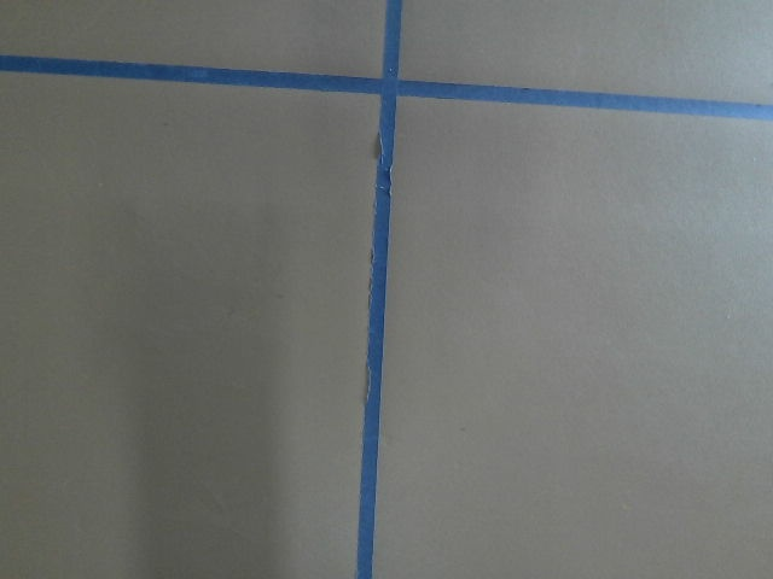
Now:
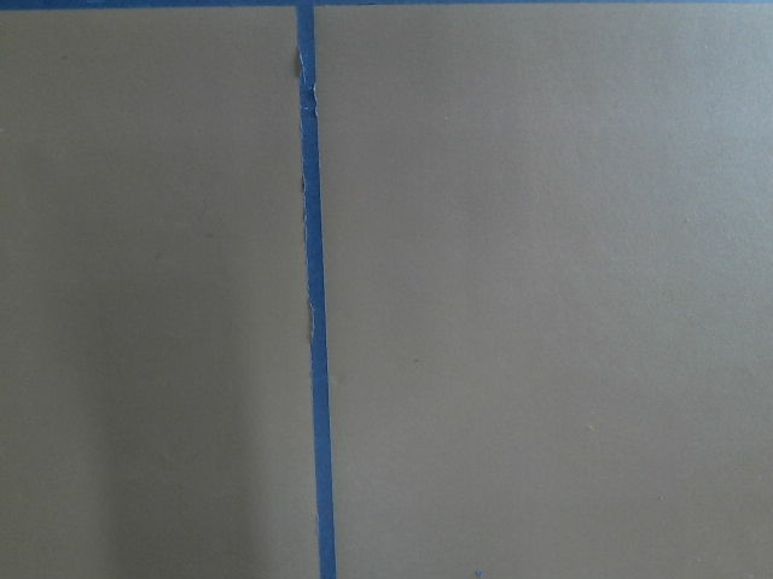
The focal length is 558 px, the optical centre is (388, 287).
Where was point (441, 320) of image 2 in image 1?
[489, 393]
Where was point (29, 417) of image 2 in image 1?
[96, 453]
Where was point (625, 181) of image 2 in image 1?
[671, 277]
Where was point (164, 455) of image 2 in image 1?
[218, 499]
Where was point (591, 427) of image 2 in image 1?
[624, 507]
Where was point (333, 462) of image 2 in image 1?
[377, 520]
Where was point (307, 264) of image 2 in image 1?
[369, 330]
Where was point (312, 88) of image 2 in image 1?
[388, 169]
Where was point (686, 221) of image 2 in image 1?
[726, 318]
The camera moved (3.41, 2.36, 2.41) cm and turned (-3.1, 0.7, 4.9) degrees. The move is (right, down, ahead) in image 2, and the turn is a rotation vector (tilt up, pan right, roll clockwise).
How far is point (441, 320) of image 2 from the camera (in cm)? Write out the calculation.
In image 1: (489, 393)
Lens distortion: small
With the camera's turn undone = (489, 393) rotated by (3.1, -0.7, -4.9) degrees = (488, 353)
Disparity in x = 488 - 441 = 47 px
Pixels from centre = 488 - 388 = 100 px
Depth = (focal length × move right - pixels from centre × move ahead) / disparity = (558 × 3.41 - 100 × 2.41) / 47 = (1902.78 - 241) / 47 = 1661.78 / 47 = 35.4 cm
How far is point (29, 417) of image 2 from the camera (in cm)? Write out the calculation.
In image 1: (96, 453)
Lens distortion: small
With the camera's turn undone = (96, 453) rotated by (3.1, -0.7, -4.9) degrees = (106, 446)
Disparity in x = 106 - 29 = 77 px
Pixels from centre = 106 - 388 = -282 px
Depth = (focal length × move right - pixels from centre × move ahead) / disparity = (558 × 3.41 - (-282) × 2.41) / 77 = (1902.78 - (-679.62)) / 77 = 2582.4 / 77 = 33.5 cm
